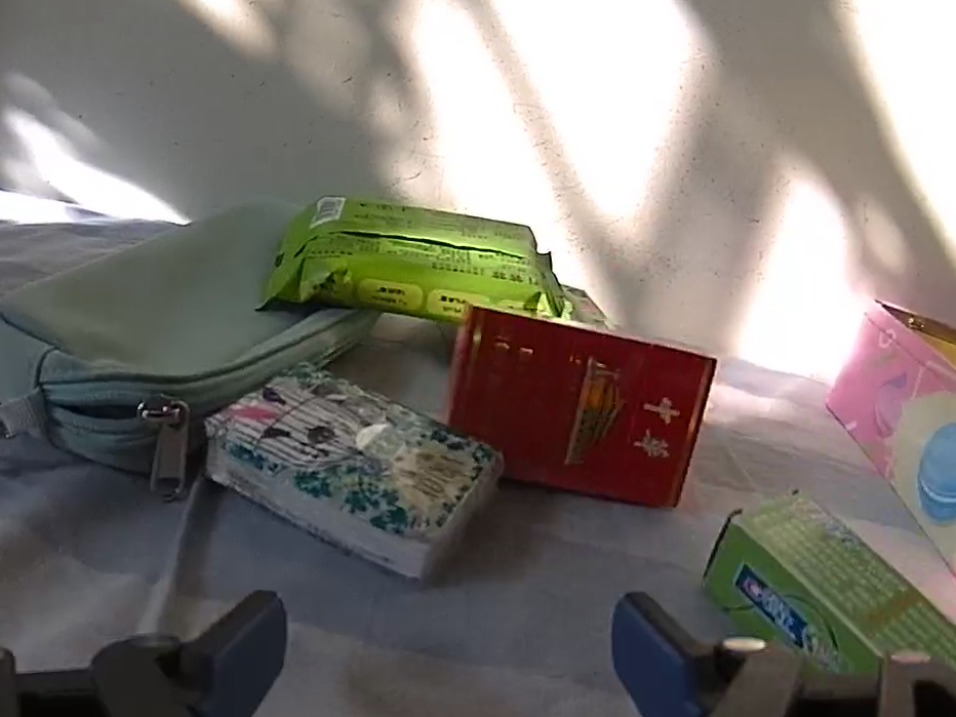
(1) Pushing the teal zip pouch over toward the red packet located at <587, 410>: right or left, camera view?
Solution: right
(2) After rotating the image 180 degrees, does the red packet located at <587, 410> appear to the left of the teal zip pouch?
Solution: yes
